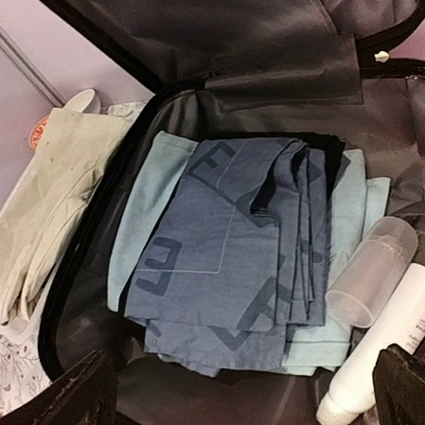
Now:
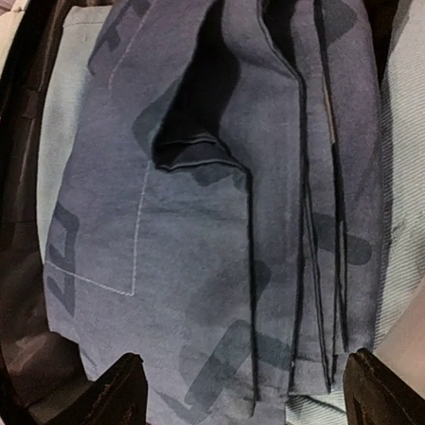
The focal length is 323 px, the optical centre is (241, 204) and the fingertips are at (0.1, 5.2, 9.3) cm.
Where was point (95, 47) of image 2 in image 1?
[193, 163]
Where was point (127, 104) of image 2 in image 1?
[230, 192]
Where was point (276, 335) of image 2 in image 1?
[286, 285]
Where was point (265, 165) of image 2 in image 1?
[285, 220]
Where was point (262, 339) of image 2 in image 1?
[280, 287]
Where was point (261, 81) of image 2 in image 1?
[285, 192]
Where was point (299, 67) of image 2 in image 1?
[299, 189]
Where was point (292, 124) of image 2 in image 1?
[295, 208]
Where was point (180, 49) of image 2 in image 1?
[259, 175]
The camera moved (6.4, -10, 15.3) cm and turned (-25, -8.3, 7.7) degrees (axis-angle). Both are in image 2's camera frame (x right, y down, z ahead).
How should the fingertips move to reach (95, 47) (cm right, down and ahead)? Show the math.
Match in image 1: (193, 163)
Lens distortion: too large to triangulate
Depth by eye ≈ 15.4 cm
Right of the camera ≈ -8.2 cm
Down from the camera ≈ -8.8 cm
Offset = (right, down, depth) − fingertips = (-8.2, -8.8, 15.4) − (0.1, 5.2, 9.3) = (-8.3, -14.0, 6.1) cm
If I closed now, would that point be between the fingertips? no
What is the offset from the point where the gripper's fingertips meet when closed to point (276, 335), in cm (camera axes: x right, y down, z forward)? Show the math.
Match in image 1: (286, 285)
Lens distortion: noticeable, but triangulation still works here
Corrected for the turn = (286, 285) rotated by (25, 8.3, -7.7) degrees = (336, 132)
Disparity in y = 132 − 335 = -203 px
Pixels from centre = 132 − 204 = -72 px
Depth = (focal length × move down − pixels from centre × move ahead) ÷ disparity = (323 × (-10) − (-72) × 15.3) ÷ (-203) = (-3230 − (-1101.6)) ÷ (-203) = -2128.4 ÷ (-203) = 10.5 cm
Right of the camera ≈ 1.2 cm
Down from the camera ≈ 4.5 cm
Offset = (right, down, depth) − fingertips = (1.2, 4.5, 10.5) − (0.1, 5.2, 9.3) = (1.1, -0.7, 1.2) cm
If I closed now, would that point be between the fingertips? maybe
